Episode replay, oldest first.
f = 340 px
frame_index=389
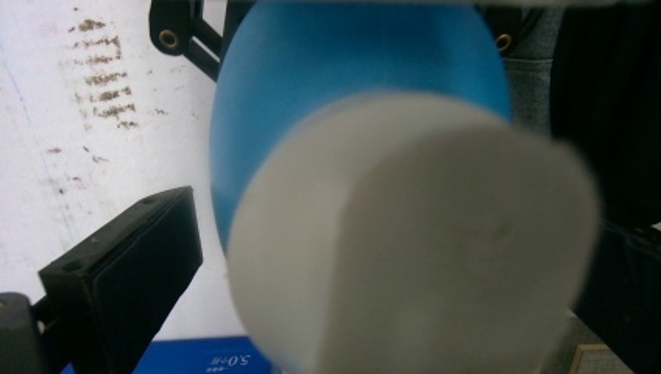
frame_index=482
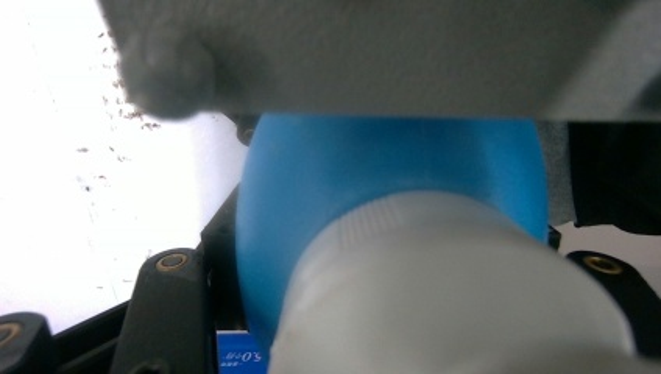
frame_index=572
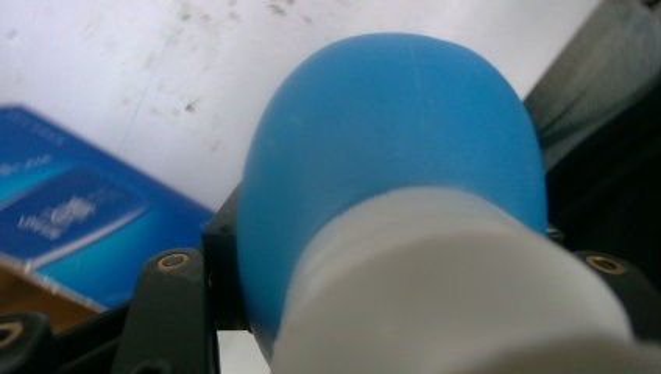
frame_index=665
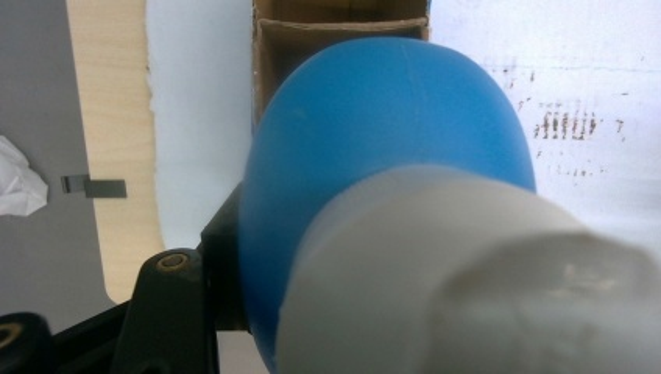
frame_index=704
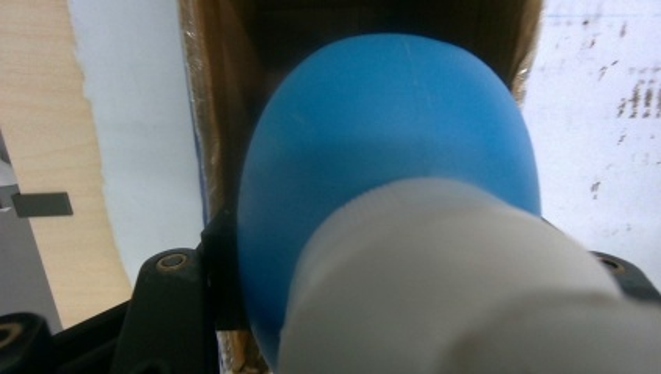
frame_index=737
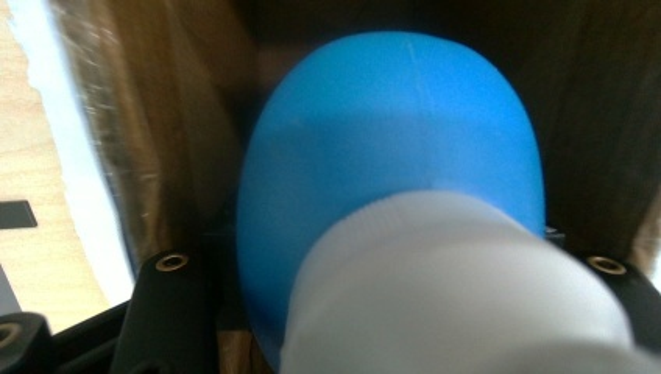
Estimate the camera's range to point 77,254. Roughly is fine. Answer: Approximately 261 mm.
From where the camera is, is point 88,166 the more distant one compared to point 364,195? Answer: Yes
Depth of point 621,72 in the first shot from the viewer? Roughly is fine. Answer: The depth is 294 mm.
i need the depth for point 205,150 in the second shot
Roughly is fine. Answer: That's 259 mm.
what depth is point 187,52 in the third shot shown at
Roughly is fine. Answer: About 295 mm from the camera.
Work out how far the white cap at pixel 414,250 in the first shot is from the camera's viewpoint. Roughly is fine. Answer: 65 mm.
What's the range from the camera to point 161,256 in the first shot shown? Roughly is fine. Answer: It's roughly 75 mm from the lens.
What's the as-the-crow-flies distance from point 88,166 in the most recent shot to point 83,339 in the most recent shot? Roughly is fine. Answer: approx 195 mm
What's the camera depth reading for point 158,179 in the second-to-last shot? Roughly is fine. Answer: Its depth is about 281 mm.
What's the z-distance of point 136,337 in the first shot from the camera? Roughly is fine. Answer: 67 mm from the camera.
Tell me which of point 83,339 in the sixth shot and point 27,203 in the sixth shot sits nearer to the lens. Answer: The closer one is point 83,339 in the sixth shot.
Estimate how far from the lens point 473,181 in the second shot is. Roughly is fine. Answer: It's roughly 77 mm from the lens.
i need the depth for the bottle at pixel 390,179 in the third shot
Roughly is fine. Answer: It's roughly 79 mm from the lens.
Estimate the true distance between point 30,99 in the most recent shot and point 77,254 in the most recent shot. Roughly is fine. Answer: Around 118 mm, point to point.
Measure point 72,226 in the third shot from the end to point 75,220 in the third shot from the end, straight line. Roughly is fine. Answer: Estimated: 24 mm.
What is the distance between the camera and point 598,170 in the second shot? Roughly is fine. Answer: The depth is 347 mm.
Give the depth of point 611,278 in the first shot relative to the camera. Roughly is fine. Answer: Approximately 70 mm.
